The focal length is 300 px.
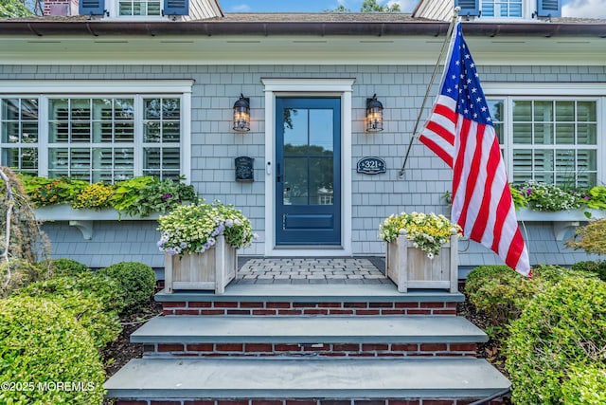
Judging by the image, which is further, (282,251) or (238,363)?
(282,251)

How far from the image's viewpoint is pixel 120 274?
10.6ft

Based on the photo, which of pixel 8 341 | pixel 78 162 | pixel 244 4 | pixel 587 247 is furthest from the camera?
pixel 244 4

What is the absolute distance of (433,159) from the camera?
4.23 m

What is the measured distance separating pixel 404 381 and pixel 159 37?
4582 mm

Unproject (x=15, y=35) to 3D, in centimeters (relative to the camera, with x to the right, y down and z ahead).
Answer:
(-364, -211, 381)

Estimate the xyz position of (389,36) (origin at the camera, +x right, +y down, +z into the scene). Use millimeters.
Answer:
(1110, -2123, 3863)

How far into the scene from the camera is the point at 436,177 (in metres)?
4.23

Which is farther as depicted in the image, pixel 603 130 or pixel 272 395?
pixel 603 130

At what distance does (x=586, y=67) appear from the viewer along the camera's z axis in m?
4.23

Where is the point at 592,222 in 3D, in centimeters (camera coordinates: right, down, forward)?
(328, 23, 342)

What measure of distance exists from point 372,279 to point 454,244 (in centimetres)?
87

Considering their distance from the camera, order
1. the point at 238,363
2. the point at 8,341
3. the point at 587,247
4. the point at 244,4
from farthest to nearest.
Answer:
1. the point at 244,4
2. the point at 587,247
3. the point at 238,363
4. the point at 8,341

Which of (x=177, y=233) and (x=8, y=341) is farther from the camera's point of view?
(x=177, y=233)

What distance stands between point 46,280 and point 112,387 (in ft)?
4.63

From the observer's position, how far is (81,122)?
4234 mm

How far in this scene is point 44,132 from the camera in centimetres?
418

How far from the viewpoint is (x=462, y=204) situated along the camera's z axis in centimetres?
278

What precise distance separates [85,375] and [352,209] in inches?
129

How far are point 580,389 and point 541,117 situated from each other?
407 centimetres

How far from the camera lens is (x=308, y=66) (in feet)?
13.8

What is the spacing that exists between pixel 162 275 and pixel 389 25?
4366 mm

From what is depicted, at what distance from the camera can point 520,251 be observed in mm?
2467
